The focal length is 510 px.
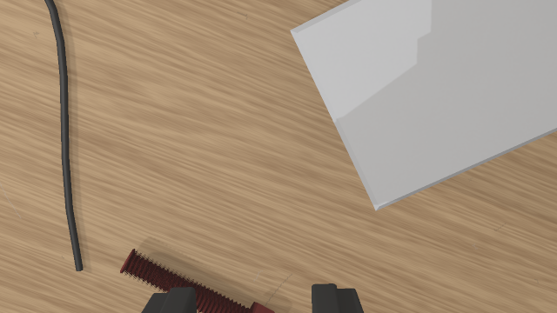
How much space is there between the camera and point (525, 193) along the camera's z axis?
0.21 meters

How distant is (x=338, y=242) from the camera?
222mm

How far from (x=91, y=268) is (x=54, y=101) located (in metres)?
0.08

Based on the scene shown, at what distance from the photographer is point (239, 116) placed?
210 mm

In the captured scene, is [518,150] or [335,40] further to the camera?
[518,150]

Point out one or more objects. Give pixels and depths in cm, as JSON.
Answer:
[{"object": "bolt", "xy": [171, 280], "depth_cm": 21.6}, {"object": "block", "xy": [432, 84], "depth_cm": 14.0}]

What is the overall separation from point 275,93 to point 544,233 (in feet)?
0.43

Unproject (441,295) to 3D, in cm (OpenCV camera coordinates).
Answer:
(7.3, 6.2, 22.7)

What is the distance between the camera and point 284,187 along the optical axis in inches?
8.54

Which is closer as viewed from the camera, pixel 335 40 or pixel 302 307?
pixel 335 40

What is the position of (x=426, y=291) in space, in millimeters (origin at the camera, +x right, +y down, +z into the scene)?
(66, 60, 227)

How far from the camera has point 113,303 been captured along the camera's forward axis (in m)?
0.23

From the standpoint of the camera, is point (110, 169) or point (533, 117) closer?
point (533, 117)

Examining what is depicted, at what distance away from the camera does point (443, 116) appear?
142mm

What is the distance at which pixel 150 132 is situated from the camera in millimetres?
213

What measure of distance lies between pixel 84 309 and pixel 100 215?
0.157 feet

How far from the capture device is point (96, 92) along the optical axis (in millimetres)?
210

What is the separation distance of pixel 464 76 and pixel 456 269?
0.11m
